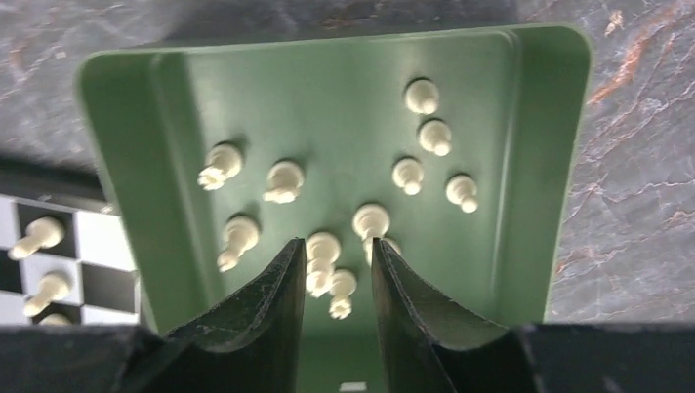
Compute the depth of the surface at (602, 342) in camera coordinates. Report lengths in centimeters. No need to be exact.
~3 centimeters

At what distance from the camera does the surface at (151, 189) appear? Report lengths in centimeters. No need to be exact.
~20 centimeters

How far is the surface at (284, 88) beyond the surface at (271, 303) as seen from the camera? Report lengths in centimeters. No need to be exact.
~12 centimeters

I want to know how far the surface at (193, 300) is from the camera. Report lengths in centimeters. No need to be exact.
~24 centimeters

